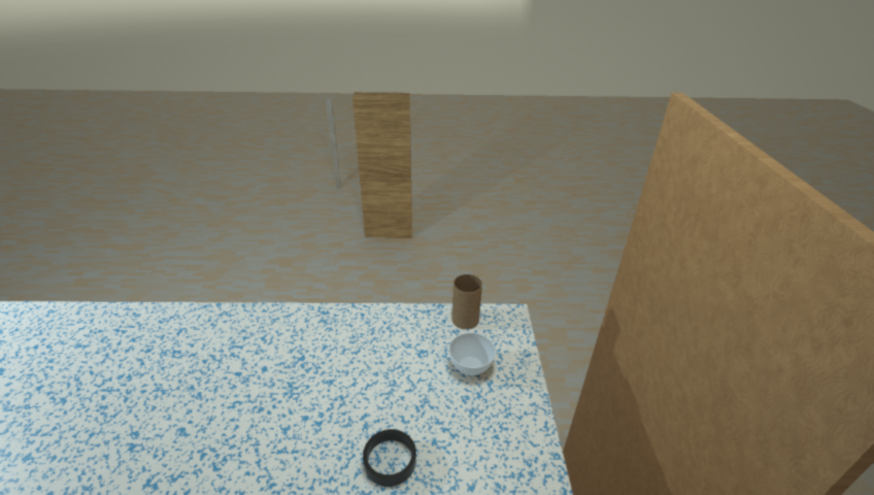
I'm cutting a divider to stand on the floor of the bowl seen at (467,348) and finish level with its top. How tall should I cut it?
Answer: 49 mm.
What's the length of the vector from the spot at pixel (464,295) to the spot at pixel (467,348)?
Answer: 112 mm.
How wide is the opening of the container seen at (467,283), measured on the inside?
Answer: 62 mm.
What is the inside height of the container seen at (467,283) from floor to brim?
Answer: 105 mm.
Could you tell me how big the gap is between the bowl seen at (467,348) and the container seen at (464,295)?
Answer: 58 mm.
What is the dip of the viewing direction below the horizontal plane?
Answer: 36°.
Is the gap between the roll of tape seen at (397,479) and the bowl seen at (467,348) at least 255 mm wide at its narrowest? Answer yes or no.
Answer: No.
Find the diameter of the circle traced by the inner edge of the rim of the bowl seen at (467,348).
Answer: 92 mm.
